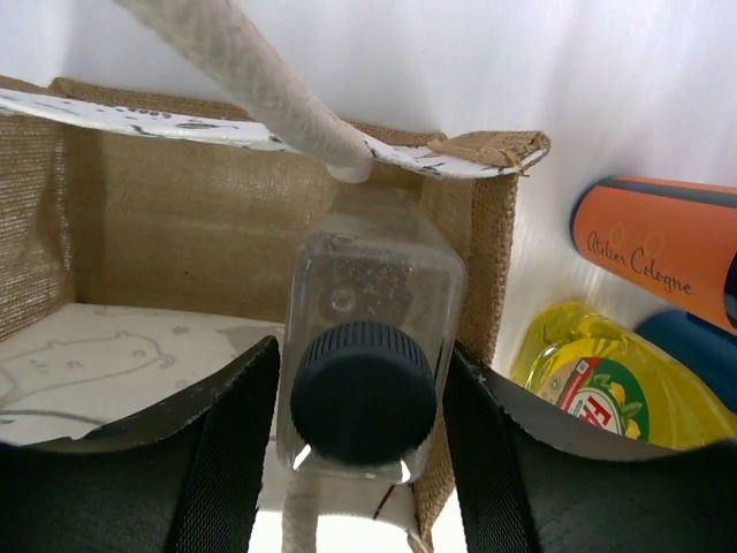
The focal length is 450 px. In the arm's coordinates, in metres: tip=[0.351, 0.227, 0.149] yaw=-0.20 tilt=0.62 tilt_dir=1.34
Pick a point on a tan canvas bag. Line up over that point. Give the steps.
Tan canvas bag: at (123, 213)
Spot straight below the gripper: (357, 341)
Gap right in the picture ≈ -0.135 m
Gap up in the picture ≈ 0.027 m
Picture right, in the arm's axes = (cos(yaw), sin(yaw)) = (cos(-0.20), sin(-0.20)) = (0.980, -0.199)
Picture up, in the arm's axes = (-sin(yaw), cos(yaw)) = (0.199, 0.980)
Move = gap right × picture right + gap up × picture up = -0.135 × (0.980, -0.199) + 0.027 × (0.199, 0.980) = (-0.127, 0.053) m
Goal = tip + move = (0.351, 0.227) + (-0.127, 0.053) = (0.224, 0.280) m
Length of the move = √((-0.127)² + 0.053²) = 0.138 m
Lined up before moving (within 0.02 m)? 0.138 ≥ 0.02, so no
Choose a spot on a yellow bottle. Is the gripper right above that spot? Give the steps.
Yellow bottle: at (582, 362)
Spot straight below the gripper: (357, 341)
Gap right in the picture ≈ 0.123 m
Gap up in the picture ≈ -0.047 m
Picture right, in the arm's axes = (cos(yaw), sin(yaw)) = (cos(-0.20), sin(-0.20)) = (0.980, -0.199)
Picture up, in the arm's axes = (-sin(yaw), cos(yaw)) = (0.199, 0.980)
Move = gap right × picture right + gap up × picture up = 0.123 × (0.980, -0.199) + (-0.047) × (0.199, 0.980) = (0.111, -0.071) m
Goal = tip + move = (0.351, 0.227) + (0.111, -0.071) = (0.462, 0.156) m
Length of the move = √(0.111² + (-0.071)²) = 0.132 m
Lined up (within 0.02 m)? 0.132 ≥ 0.02, so no
